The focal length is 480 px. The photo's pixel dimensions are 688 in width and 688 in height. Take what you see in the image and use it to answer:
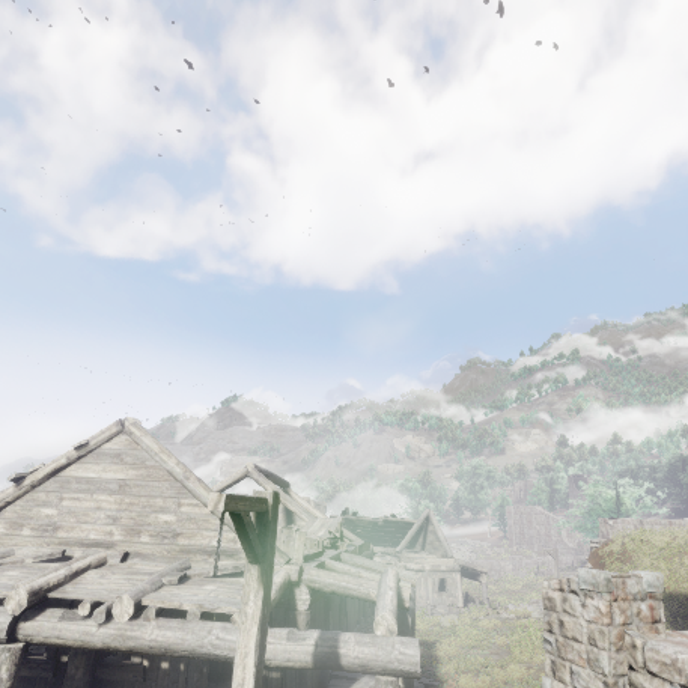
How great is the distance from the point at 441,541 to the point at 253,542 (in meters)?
30.2

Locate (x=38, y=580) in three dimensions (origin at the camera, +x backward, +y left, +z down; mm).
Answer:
(-8880, 5631, 4454)

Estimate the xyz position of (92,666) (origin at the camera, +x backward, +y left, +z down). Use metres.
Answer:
(-9.68, 5.17, 6.73)

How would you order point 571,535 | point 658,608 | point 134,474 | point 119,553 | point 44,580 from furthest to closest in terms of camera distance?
point 571,535 > point 134,474 > point 119,553 > point 44,580 > point 658,608

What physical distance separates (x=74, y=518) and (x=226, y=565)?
4.10 metres

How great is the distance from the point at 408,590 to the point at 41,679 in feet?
25.9

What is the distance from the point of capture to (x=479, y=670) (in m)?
12.9

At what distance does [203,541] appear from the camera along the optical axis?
10.8 meters

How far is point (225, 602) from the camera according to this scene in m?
8.44

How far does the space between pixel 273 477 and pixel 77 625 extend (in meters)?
14.8

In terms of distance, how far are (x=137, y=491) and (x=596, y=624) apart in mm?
9932

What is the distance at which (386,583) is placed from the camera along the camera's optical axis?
30.3ft

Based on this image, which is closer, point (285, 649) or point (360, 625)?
point (285, 649)

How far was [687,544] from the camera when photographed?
15407 millimetres

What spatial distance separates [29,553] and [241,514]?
27.8 feet

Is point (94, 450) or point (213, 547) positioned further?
point (94, 450)

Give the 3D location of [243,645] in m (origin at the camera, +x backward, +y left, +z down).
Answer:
(-5.73, 1.24, 3.78)

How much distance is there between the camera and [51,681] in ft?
32.1

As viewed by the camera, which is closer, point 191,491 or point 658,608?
point 658,608

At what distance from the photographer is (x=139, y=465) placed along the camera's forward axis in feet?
38.3

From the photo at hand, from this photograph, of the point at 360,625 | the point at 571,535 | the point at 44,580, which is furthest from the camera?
the point at 571,535

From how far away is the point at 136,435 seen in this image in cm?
1192

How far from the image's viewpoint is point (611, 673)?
20.6 ft
